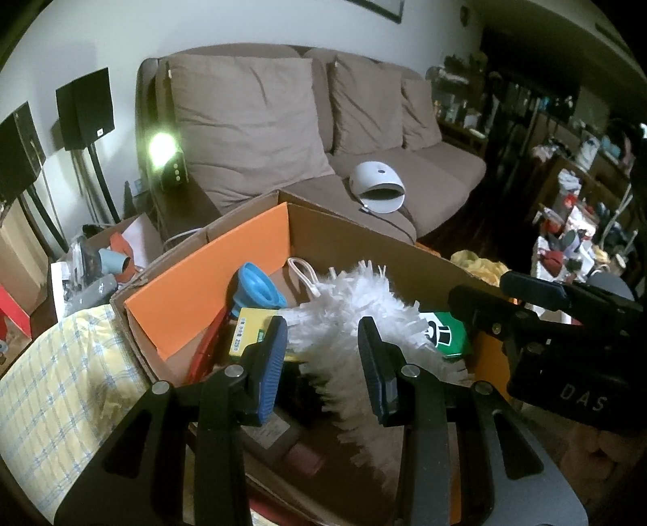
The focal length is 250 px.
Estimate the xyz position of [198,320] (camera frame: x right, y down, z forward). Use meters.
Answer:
(-0.137, 0.066, 0.248)

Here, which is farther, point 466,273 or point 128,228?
point 128,228

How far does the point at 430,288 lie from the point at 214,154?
0.632 metres

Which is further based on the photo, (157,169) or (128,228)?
(128,228)

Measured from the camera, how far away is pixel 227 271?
268 millimetres

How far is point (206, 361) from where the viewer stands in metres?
0.213

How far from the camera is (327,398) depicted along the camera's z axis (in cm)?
16.2

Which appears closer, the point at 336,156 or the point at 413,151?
the point at 336,156

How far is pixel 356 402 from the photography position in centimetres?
14.5

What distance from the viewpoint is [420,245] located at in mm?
1085

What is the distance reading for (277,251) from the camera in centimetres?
33.3

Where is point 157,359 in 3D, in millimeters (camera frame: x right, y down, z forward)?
(-148, 89, 177)

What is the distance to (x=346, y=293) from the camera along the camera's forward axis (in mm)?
182

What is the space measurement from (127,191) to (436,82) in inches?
103.45

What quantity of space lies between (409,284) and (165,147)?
0.496m

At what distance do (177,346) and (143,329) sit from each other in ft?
0.172

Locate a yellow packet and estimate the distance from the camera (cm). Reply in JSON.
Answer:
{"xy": [246, 331], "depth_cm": 21.6}

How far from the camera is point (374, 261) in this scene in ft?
0.942

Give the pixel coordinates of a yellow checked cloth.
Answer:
[60, 384]
